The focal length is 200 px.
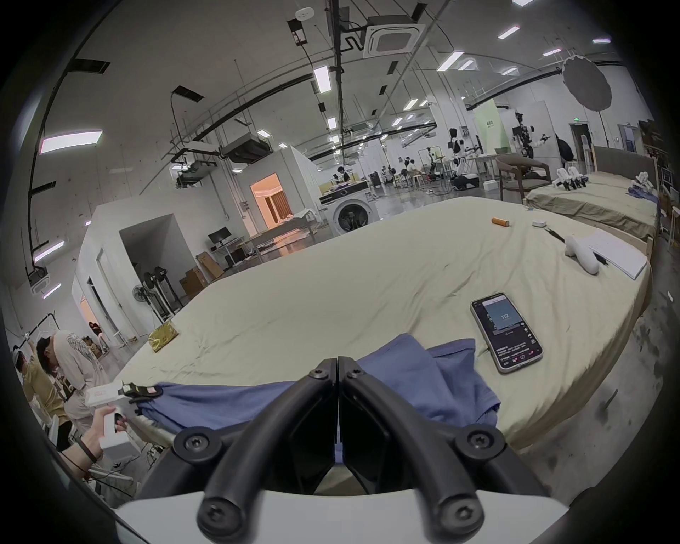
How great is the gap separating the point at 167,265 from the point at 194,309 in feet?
19.30

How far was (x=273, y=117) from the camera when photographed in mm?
6611

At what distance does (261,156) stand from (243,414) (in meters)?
7.71

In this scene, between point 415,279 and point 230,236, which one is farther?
point 230,236

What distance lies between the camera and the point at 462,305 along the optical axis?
0.32 m

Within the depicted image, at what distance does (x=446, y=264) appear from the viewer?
0.46 metres

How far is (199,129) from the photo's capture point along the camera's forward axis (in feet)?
15.51

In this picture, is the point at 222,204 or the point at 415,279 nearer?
the point at 415,279

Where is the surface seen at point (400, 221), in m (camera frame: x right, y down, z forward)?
(0.314, -0.266, 1.001)

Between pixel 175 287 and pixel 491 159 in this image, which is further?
pixel 175 287

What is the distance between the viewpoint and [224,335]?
1.805ft

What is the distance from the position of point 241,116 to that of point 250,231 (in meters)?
4.73

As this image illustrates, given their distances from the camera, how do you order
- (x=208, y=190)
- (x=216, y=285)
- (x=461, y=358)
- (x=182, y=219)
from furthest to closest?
(x=208, y=190), (x=182, y=219), (x=216, y=285), (x=461, y=358)

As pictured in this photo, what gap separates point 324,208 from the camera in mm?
2229

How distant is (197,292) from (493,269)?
6.19 m

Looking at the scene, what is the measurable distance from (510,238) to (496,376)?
17.55 inches

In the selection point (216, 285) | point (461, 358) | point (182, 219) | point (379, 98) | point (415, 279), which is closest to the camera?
point (461, 358)

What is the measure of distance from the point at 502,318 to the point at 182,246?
21.260 feet

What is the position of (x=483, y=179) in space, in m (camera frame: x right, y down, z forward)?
(4.133, -2.678, 4.424)

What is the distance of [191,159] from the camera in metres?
4.54

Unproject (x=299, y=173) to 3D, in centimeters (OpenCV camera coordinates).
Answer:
(-144.3, -348.5, 647.2)

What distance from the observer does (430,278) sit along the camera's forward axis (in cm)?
44.1

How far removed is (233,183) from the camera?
6.13 m
